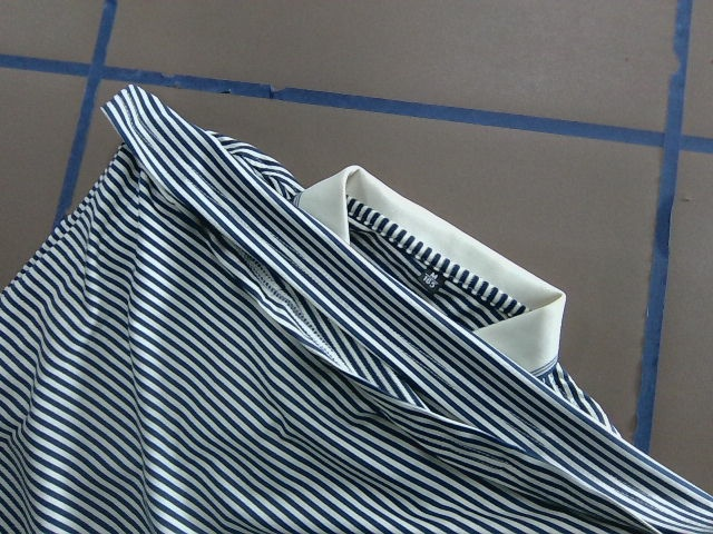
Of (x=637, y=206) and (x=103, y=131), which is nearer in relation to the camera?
(x=637, y=206)

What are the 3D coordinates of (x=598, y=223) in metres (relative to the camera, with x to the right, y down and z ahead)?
(0.152, -0.027, 0.325)

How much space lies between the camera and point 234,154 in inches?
13.20

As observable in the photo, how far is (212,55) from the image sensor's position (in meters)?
0.36

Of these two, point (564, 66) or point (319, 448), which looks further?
point (564, 66)

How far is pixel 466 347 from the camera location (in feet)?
0.99

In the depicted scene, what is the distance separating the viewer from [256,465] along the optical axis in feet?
1.02

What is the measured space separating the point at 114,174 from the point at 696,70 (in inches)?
15.09

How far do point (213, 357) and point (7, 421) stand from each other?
0.440ft

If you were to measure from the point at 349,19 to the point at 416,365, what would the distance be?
0.24 m

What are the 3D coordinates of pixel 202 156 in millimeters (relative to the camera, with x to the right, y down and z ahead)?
(-97, -68, 321)

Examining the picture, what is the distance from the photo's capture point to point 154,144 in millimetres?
322

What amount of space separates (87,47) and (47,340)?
0.21m

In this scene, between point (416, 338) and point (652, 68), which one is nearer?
point (416, 338)

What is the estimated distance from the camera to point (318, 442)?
12.04 inches

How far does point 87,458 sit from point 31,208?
0.566 feet

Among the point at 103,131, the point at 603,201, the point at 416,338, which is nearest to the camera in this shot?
the point at 416,338

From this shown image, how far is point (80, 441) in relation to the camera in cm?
31.4

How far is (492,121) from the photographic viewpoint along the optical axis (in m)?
0.34

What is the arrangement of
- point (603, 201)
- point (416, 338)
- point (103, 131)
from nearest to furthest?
point (416, 338), point (603, 201), point (103, 131)

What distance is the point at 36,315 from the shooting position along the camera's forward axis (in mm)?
326

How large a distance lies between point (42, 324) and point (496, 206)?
297 mm

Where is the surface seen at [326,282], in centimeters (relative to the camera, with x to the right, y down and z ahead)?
(-1.9, 1.0, 31.3)
